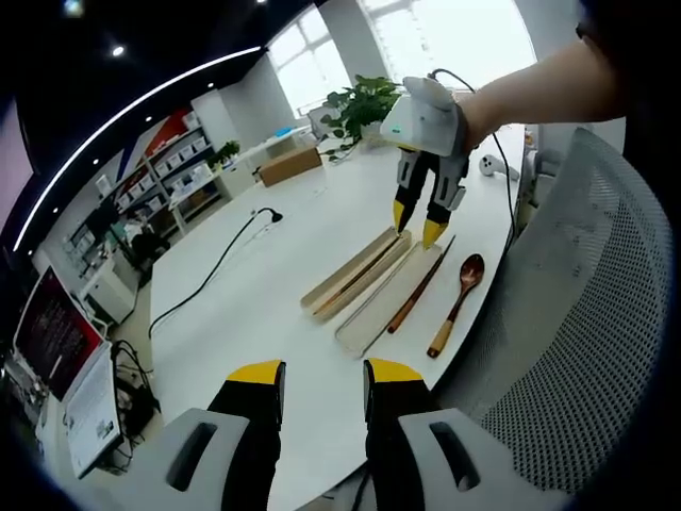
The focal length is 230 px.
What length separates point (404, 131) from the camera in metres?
0.176

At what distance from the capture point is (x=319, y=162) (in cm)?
100.2

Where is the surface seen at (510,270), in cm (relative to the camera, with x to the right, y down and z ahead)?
(28.2, 2.1, 28.1)

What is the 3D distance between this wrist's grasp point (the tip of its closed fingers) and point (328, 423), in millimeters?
179

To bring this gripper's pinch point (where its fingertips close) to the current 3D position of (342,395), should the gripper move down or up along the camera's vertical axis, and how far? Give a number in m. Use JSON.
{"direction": "down", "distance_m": 0.123}

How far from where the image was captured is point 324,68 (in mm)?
2805

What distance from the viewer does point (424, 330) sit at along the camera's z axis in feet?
0.908

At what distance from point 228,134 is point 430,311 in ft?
19.223

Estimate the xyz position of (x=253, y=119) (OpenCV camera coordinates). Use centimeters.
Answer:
(-201.8, -342.7, 459.0)

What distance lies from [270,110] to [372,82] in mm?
4544

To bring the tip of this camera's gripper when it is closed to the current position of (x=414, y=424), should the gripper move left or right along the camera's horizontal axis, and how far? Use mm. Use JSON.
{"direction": "right", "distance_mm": 28}

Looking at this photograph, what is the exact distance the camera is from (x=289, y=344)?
0.331 meters

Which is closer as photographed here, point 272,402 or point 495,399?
point 272,402

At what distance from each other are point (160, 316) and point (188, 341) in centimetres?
19.7

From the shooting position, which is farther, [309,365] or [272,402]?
[309,365]

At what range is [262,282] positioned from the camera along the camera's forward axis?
47.2 centimetres

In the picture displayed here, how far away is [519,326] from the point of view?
8.46 inches

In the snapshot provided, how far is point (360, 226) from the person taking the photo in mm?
511

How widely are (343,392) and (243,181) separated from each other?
10.156 ft

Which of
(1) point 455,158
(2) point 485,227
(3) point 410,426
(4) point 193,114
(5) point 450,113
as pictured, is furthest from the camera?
(4) point 193,114

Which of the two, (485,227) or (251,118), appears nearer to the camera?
(485,227)

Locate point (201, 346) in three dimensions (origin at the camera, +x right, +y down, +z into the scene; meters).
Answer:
(-0.274, 0.183, 0.379)

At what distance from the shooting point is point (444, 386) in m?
0.214

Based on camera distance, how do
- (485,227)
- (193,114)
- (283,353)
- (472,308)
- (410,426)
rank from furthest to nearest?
1. (193,114)
2. (485,227)
3. (283,353)
4. (472,308)
5. (410,426)

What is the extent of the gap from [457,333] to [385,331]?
0.328 ft

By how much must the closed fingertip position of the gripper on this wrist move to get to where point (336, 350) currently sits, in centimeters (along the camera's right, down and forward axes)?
(0.5, 8.0, 17.4)

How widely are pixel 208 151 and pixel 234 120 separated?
3.292ft
